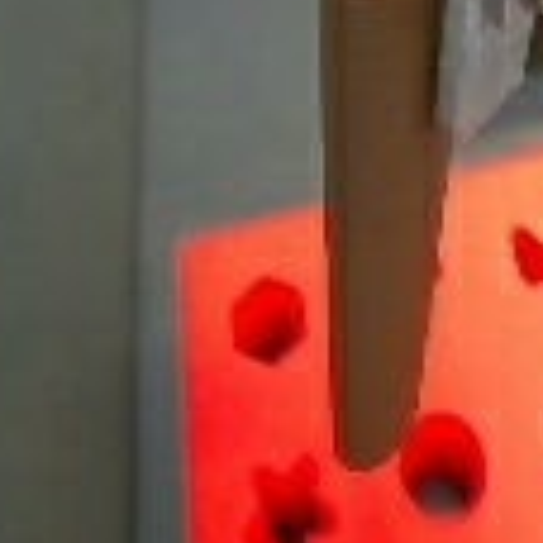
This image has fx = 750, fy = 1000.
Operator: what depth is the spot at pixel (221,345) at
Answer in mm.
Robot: 352 mm.
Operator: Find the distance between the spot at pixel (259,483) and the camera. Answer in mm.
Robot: 327 mm.
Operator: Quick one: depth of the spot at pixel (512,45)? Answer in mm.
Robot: 121 mm.
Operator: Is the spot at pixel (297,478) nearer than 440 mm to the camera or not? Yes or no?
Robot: Yes.
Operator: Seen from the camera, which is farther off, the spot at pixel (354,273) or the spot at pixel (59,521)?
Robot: The spot at pixel (59,521).
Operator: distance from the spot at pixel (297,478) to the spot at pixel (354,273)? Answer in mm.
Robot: 168 mm.
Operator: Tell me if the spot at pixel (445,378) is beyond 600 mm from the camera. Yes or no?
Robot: No.
